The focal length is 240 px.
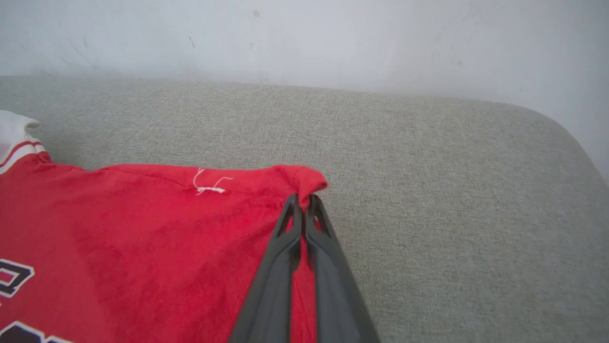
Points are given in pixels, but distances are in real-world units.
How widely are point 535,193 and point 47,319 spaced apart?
1.317 feet

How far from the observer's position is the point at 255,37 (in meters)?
0.379

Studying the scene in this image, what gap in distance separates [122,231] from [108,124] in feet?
0.511

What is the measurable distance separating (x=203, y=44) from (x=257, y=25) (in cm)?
10.9

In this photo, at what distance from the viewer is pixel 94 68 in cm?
48.9

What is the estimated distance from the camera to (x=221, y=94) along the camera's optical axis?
12.15 inches

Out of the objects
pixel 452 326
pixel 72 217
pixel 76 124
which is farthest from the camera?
pixel 76 124

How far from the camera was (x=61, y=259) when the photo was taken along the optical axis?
16.4 cm

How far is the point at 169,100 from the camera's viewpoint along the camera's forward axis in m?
0.298

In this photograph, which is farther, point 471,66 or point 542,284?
point 471,66

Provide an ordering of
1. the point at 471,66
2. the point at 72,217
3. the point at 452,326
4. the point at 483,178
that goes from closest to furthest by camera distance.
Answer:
the point at 452,326 → the point at 72,217 → the point at 483,178 → the point at 471,66

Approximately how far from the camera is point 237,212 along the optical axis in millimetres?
183

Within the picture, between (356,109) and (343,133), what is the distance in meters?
0.052

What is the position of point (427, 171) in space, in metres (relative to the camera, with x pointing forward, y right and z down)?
(0.224, 0.118, 0.001)

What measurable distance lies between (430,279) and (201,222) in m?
0.173

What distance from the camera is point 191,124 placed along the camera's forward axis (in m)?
0.263

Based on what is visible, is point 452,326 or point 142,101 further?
point 142,101

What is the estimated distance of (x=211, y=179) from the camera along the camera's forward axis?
0.200 m

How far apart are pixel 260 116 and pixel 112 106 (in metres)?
0.191

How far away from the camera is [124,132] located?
0.834 ft

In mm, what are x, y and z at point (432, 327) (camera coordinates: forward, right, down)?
(150, 85, 103)

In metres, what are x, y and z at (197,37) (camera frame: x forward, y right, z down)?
(0.394, -0.178, -0.225)

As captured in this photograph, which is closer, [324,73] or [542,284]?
[542,284]
